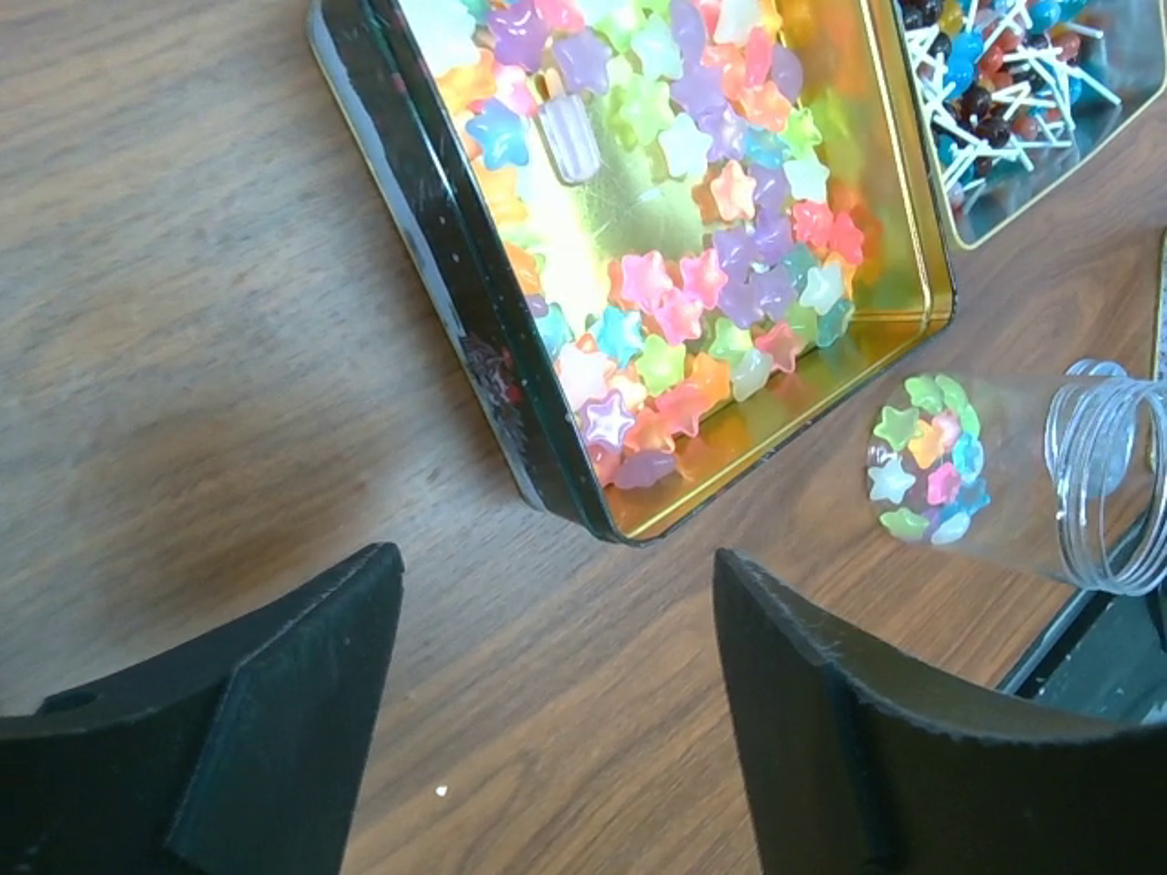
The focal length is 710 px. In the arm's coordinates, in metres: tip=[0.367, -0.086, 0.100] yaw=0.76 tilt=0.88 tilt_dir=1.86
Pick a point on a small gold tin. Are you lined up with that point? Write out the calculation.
Small gold tin: at (845, 41)
Going straight down, the gripper lands at: (434, 499)
Error right in the picture ≈ 0.142 m
Error up in the picture ≈ 0.160 m
Picture right, in the arm's axes = (cos(yaw), sin(yaw)) = (cos(0.76), sin(0.76)) = (0.725, 0.689)
Picture up, in the arm's axes = (-sin(yaw), cos(yaw)) = (-0.689, 0.725)
Move = error right × picture right + error up × picture up = 0.142 × (0.725, 0.689) + 0.160 × (-0.689, 0.725) = (-0.007, 0.214) m
Goal = tip + move = (0.367, -0.086) + (-0.007, 0.214) = (0.360, 0.128) m
Length of the move = √((-0.007)² + 0.214²) = 0.214 m
Lined up (within 0.02 m)? 0.214 ≥ 0.02, so no
